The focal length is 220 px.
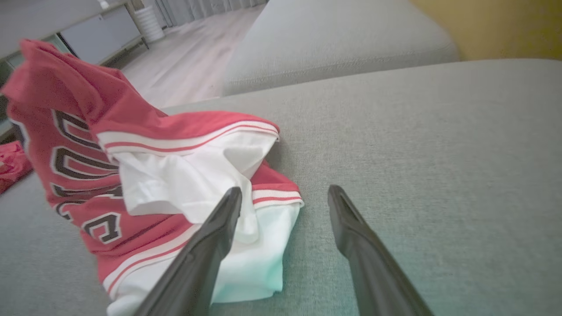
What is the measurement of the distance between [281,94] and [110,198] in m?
0.254

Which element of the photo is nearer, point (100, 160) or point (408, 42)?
point (100, 160)

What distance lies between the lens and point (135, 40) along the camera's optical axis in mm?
2348

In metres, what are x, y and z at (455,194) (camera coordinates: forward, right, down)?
(0.161, 0.133, 0.014)

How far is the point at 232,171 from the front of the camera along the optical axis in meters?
0.164

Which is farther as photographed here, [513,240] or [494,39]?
[494,39]

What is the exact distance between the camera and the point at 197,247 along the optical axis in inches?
2.87

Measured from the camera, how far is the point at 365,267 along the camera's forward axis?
0.070 m

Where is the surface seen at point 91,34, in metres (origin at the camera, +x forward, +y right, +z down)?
(1.859, -1.716, -1.285)

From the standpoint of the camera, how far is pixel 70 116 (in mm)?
153

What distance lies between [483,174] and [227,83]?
0.520m

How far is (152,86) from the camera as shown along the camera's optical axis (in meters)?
1.622

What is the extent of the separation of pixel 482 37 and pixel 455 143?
40.2cm

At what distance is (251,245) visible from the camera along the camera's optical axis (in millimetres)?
147

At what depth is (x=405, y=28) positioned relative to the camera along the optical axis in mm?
464

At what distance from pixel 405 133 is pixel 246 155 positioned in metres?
0.157

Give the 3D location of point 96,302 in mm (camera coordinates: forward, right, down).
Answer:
(166, -148, 102)

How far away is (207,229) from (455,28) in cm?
67.8

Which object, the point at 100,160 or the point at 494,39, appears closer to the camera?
the point at 100,160

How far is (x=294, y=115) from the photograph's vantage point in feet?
0.889

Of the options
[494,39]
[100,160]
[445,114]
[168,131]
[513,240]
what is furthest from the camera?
[494,39]

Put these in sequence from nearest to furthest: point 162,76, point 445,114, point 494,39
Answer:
point 445,114, point 494,39, point 162,76

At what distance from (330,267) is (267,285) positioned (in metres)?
0.044
